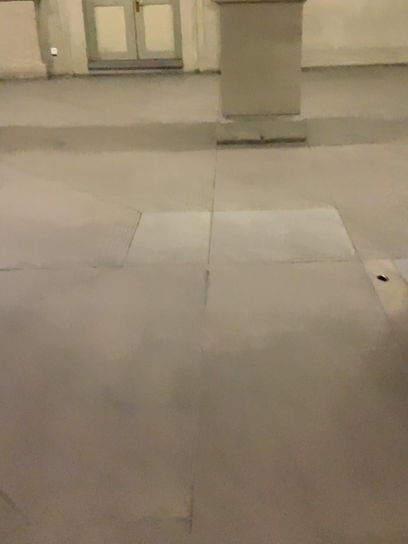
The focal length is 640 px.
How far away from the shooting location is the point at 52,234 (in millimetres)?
4049

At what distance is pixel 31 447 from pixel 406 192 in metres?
3.28

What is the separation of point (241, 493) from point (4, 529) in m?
0.70

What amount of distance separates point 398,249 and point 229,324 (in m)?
1.24

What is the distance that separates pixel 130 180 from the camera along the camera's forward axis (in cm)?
496

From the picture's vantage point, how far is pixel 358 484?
2.01 metres

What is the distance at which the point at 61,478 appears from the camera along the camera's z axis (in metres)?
2.09

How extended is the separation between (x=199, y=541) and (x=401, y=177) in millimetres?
3627

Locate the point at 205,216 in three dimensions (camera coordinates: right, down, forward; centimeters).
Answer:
(1, -37, 420)

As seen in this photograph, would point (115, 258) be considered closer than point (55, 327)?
No

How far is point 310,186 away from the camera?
466 centimetres

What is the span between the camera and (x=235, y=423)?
2.31 m

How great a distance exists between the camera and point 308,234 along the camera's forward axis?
12.6ft

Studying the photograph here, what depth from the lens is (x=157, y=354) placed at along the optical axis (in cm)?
276

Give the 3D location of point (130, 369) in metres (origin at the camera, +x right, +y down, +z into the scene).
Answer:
(-0.30, 0.40, 2.66)

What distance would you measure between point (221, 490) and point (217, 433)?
0.28m

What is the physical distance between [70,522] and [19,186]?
137 inches

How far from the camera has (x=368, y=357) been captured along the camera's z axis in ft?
8.65

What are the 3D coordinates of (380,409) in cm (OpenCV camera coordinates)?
(64, 50, 233)
